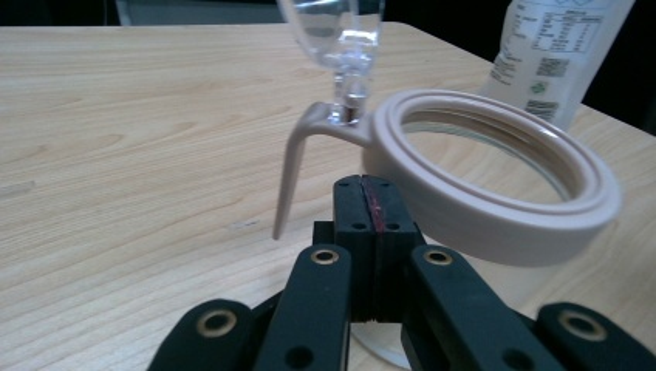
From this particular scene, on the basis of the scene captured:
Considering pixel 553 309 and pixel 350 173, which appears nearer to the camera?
pixel 553 309

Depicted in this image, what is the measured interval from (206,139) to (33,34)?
0.25 meters

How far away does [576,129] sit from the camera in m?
0.36

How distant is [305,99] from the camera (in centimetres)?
31.8

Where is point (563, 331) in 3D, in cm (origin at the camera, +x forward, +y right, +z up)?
(5.0, 3.6, -2.2)

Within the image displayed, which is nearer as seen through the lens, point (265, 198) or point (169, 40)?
point (265, 198)

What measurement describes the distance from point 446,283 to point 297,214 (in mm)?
146

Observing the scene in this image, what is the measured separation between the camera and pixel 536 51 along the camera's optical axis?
0.898 feet

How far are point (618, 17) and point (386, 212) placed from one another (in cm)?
28.7

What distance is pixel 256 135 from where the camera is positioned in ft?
0.85

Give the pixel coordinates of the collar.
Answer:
[495,186]

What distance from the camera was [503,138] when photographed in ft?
0.43

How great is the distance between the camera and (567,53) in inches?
10.53

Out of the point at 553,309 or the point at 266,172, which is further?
the point at 266,172

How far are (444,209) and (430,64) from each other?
1.409ft

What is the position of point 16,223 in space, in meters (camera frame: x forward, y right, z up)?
(0.165, -0.155, -0.019)

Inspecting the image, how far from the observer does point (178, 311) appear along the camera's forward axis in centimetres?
14.5

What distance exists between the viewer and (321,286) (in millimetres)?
62
